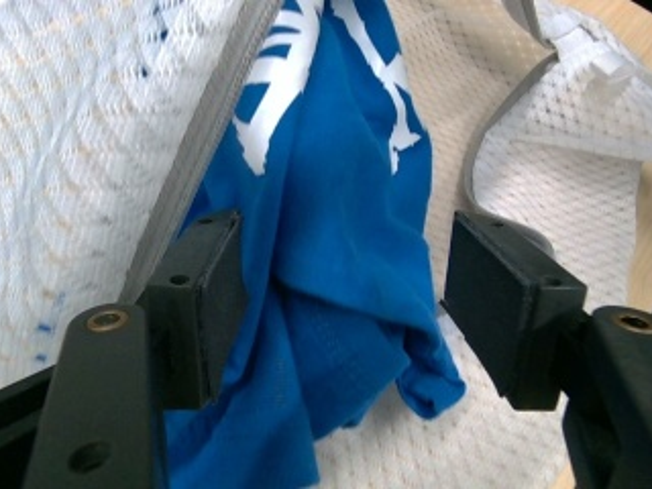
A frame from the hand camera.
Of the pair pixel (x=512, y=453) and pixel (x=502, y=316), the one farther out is pixel (x=512, y=453).
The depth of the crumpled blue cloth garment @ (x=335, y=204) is 10.2cm.
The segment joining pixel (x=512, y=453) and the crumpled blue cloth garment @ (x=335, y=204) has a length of 11.6cm.
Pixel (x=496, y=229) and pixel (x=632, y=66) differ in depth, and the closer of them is pixel (x=496, y=229).
